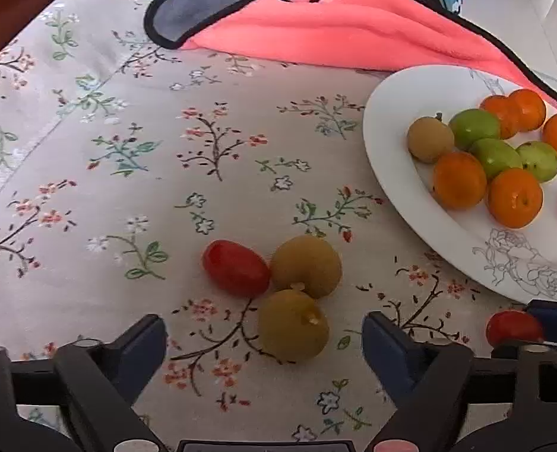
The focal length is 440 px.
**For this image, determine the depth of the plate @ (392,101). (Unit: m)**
0.272 m.

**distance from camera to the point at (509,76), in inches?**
12.6 in.

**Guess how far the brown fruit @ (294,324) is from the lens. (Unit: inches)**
6.5 in.

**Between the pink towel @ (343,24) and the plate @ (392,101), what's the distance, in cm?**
7.8 cm.

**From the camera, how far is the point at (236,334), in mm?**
183 mm.

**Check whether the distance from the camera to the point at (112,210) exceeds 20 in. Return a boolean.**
False

